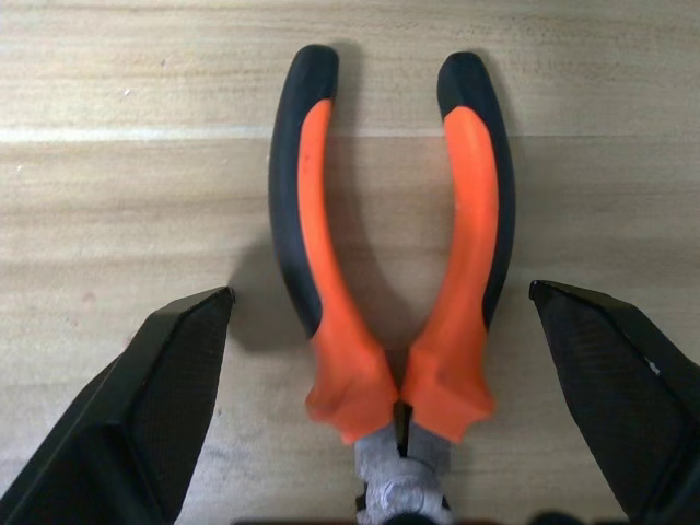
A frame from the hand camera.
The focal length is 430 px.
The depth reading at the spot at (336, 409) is 0.092 metres.
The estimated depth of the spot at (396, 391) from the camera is 0.096 metres.
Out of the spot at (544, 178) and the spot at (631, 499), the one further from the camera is the spot at (544, 178).
